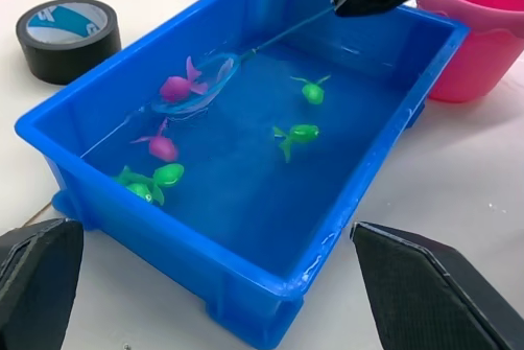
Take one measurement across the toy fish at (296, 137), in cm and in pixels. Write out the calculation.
Real size: about 3.2 cm
Edge pixels: (279, 145), (318, 128)
Size in the image = sqrt((318 - 279)^2 + (145 - 128)^2) = 43 px
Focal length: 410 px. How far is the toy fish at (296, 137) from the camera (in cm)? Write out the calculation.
Depth = focal length * real size / size in the image = 410 * 3.2 / 43 = 30.5 cm
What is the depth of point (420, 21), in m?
0.30
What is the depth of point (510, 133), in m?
0.34
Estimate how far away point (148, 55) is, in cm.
27.6
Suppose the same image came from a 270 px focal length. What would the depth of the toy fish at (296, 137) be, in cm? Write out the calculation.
Depth = focal length * real size / size in the image = 270 * 3.2 / 43 = 20.1 cm
